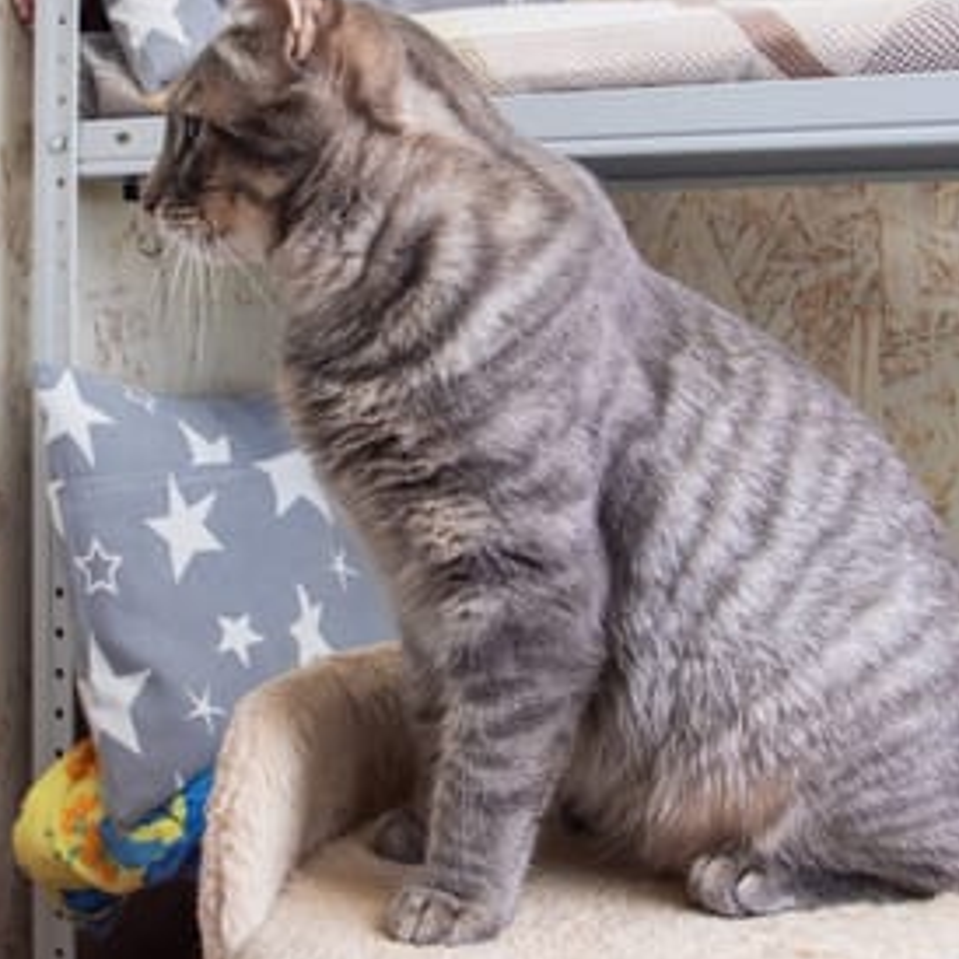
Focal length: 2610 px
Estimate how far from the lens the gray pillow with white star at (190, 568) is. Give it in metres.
approx. 1.86m
